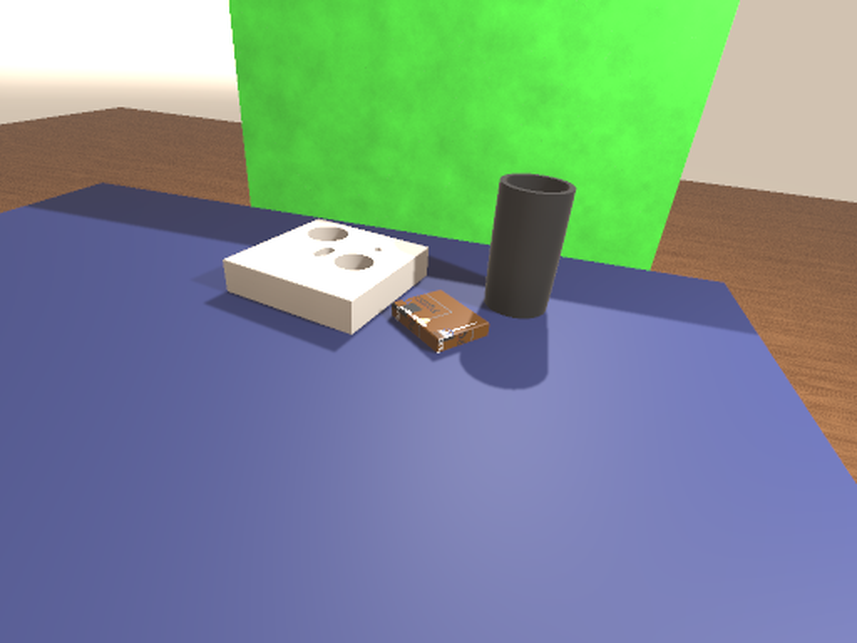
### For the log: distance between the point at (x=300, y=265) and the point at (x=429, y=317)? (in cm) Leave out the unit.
11

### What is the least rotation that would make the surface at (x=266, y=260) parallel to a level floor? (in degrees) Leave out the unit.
0

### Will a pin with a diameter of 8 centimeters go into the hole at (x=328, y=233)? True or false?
false

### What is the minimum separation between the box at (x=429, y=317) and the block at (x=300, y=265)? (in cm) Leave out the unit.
1

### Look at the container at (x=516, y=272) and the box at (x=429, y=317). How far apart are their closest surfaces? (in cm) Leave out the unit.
3

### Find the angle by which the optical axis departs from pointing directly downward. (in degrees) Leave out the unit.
59

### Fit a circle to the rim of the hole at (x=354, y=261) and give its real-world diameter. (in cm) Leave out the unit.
3

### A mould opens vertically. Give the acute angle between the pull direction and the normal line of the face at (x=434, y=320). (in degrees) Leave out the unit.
1

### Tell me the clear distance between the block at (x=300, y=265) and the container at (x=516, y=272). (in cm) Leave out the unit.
6

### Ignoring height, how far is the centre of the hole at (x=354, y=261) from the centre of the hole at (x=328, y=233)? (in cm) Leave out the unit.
6

